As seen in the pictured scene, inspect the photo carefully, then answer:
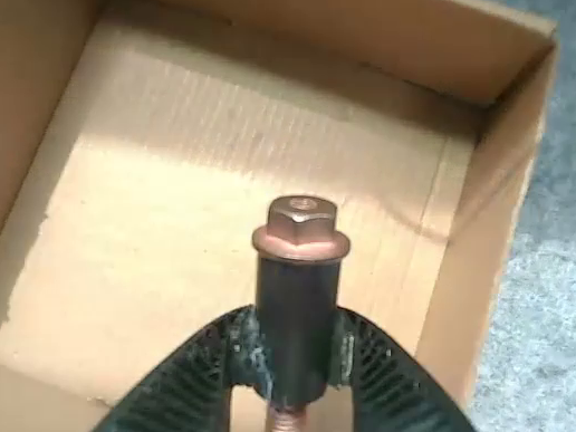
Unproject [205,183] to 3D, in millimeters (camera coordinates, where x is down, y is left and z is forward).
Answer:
(-12, 31, 191)

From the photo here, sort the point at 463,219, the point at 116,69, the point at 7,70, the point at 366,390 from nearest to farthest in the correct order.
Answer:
the point at 366,390 < the point at 7,70 < the point at 463,219 < the point at 116,69

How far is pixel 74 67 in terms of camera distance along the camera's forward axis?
0.195m

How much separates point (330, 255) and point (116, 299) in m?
0.106

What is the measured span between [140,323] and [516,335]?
0.135m

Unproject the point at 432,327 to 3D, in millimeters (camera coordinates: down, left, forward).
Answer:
(39, -50, 170)

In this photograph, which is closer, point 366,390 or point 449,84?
point 366,390

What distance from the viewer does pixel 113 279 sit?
0.185 meters

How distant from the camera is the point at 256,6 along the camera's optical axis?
0.599ft

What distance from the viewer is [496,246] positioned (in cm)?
14.4

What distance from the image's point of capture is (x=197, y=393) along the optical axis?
9.4cm

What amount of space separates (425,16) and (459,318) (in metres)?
0.095

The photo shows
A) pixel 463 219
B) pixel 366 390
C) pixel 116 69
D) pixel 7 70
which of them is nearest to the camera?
pixel 366 390

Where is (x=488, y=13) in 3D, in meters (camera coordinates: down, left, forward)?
(-0.060, -0.060, 0.148)

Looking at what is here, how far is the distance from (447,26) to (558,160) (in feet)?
0.247

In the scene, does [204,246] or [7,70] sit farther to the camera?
[204,246]

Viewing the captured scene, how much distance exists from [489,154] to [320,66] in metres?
0.073

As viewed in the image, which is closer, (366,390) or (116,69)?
(366,390)

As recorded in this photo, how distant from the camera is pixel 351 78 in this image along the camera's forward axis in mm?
198

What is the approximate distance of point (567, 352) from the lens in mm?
177

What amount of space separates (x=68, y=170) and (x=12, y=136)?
29mm

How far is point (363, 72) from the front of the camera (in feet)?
0.647

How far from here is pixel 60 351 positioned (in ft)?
0.591
